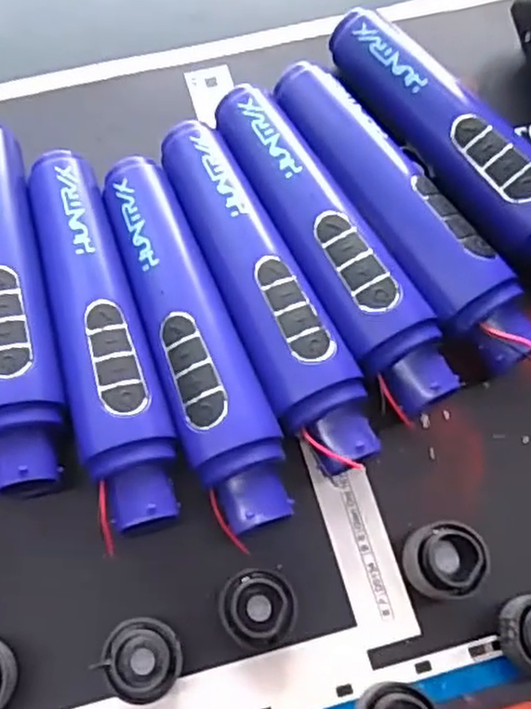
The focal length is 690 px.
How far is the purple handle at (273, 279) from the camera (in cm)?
31.2
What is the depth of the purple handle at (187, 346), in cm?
30.5
